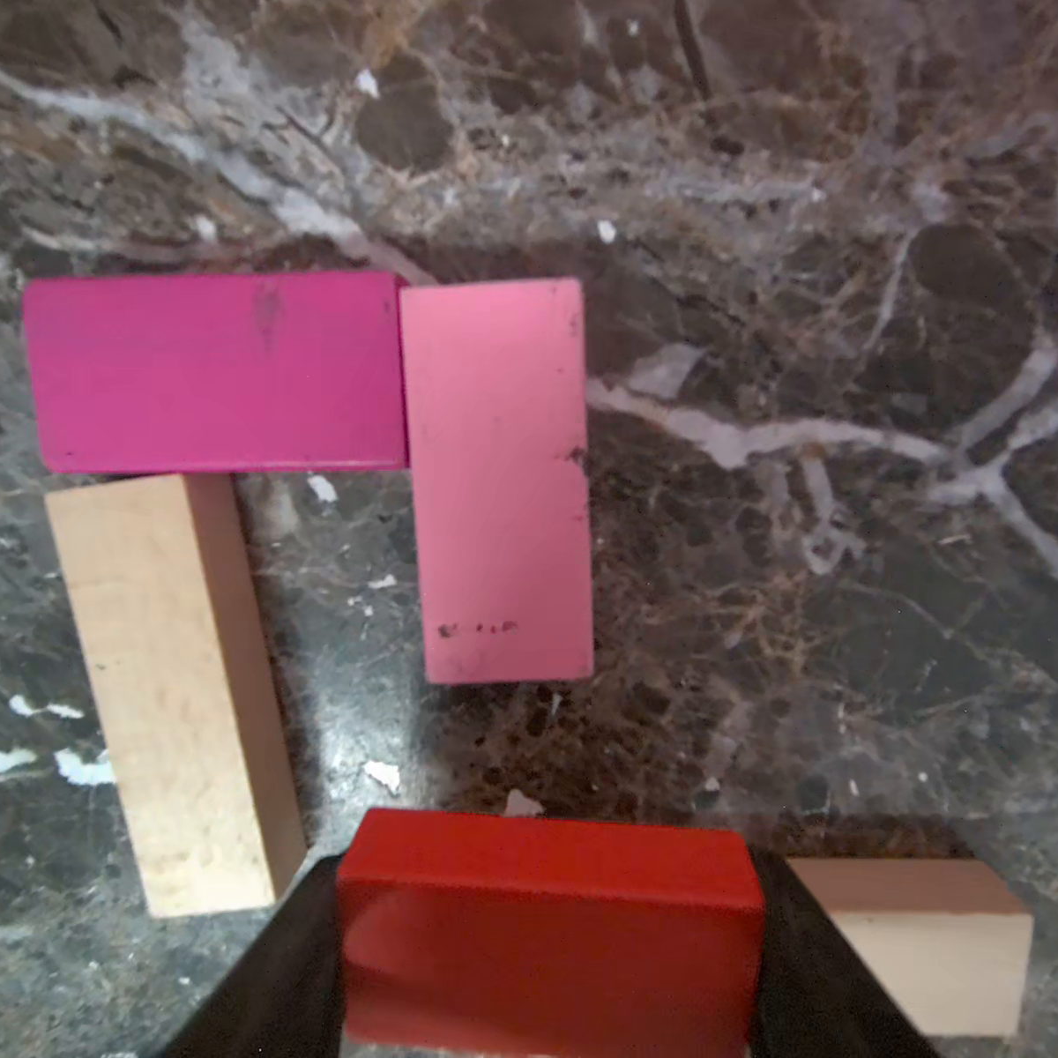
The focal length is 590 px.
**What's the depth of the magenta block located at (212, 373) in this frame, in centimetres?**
Maybe 9.4 centimetres.

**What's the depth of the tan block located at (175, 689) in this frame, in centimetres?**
Maybe 10.3 centimetres.

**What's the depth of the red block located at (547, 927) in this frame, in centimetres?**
Maybe 8.0 centimetres.

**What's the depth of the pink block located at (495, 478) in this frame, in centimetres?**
Maybe 9.6 centimetres.

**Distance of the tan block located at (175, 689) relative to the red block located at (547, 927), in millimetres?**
Around 72 millimetres, point to point.

